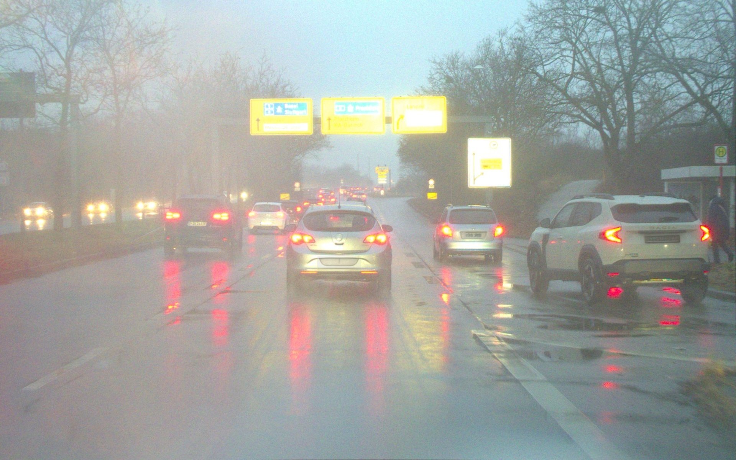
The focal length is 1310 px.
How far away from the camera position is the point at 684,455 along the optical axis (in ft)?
26.6

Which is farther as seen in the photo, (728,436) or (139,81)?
(139,81)

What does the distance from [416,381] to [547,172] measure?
44.7 ft

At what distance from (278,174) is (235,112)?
4.16 m

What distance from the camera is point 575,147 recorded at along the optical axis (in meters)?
72.4

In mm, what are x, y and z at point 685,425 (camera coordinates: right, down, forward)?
(2212, 1375, 9079)

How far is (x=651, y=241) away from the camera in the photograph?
18556 millimetres

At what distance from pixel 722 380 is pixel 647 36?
3511 cm

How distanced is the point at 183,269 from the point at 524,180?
1951cm

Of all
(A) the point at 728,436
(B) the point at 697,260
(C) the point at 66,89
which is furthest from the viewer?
(C) the point at 66,89

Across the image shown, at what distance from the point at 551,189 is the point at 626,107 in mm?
15003

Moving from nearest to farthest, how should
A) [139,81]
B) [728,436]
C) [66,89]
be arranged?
1. [728,436]
2. [66,89]
3. [139,81]

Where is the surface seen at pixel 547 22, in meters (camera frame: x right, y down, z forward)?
(9.94, -11.05, 71.92)

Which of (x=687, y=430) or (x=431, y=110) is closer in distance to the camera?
(x=687, y=430)

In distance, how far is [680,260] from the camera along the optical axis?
730 inches

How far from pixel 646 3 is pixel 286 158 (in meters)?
29.8

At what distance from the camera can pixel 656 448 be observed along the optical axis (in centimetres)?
842

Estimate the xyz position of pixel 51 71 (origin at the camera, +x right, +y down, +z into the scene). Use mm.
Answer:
(-10700, -5212, 44783)

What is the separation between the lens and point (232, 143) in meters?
72.7

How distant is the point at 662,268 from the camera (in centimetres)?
1856

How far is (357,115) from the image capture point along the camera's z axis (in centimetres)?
7279

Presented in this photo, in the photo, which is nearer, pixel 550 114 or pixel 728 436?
pixel 728 436

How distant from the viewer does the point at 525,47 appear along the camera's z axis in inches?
2841
